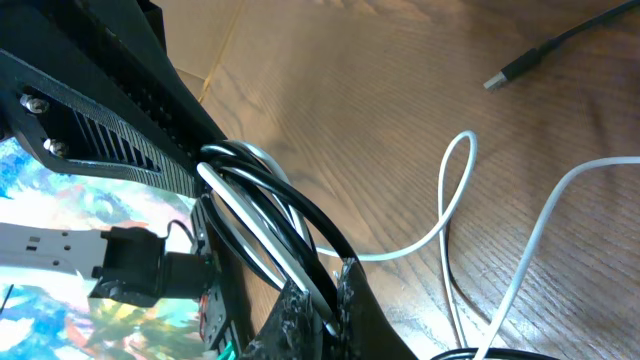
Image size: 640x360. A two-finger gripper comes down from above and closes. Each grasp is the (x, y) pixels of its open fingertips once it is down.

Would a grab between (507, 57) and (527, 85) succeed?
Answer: Yes

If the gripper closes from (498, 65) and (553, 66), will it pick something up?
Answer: No

